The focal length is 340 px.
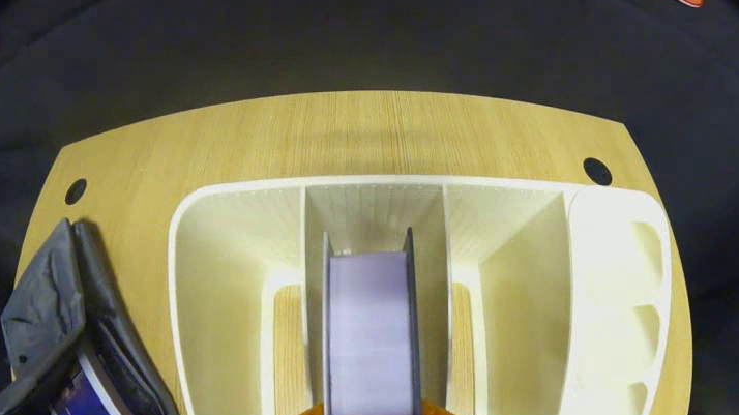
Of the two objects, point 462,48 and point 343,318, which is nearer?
point 343,318

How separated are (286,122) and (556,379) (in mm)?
463

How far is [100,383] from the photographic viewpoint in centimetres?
23.3

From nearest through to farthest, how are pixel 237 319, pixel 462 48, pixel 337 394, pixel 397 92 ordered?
pixel 337 394 < pixel 237 319 < pixel 462 48 < pixel 397 92

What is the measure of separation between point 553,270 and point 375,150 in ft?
0.944

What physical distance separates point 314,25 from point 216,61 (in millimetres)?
144

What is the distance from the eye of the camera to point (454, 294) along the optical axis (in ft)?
1.044

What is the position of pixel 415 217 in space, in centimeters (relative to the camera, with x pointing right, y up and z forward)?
(3.1, -0.7, 21.8)

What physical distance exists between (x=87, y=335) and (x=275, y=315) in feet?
0.864

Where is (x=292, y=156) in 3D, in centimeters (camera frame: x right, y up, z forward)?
(-10.0, 7.9, 42.6)

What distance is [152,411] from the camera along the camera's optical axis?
24.3cm

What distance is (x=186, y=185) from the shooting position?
411 millimetres

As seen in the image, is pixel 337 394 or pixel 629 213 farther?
pixel 629 213

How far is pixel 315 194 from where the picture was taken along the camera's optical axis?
7.43 inches

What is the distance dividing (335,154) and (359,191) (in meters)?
0.246

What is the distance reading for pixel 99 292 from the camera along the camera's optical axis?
0.996 ft

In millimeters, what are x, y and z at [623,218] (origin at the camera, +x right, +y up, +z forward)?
(174, 3, 179)

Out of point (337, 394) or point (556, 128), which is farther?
point (556, 128)

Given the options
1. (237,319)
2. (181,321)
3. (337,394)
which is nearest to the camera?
(337,394)

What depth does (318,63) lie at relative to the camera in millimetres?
393

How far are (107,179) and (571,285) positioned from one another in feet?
2.065

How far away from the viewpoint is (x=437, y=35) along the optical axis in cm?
33.2

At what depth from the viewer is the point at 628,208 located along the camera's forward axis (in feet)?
0.587
